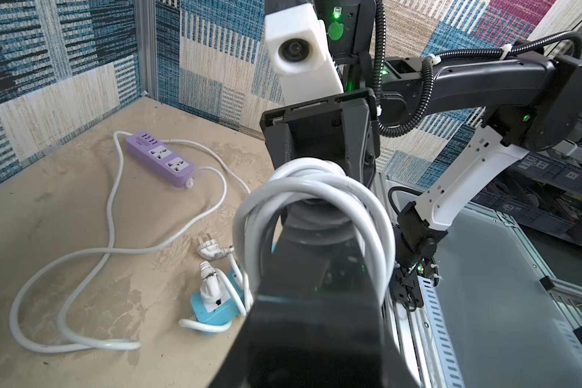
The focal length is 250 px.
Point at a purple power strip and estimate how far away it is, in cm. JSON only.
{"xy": [164, 161], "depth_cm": 52.0}
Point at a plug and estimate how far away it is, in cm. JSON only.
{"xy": [210, 250], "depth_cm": 43.4}
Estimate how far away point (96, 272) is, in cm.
36.5
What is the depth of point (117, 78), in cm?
63.9
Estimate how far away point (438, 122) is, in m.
0.75
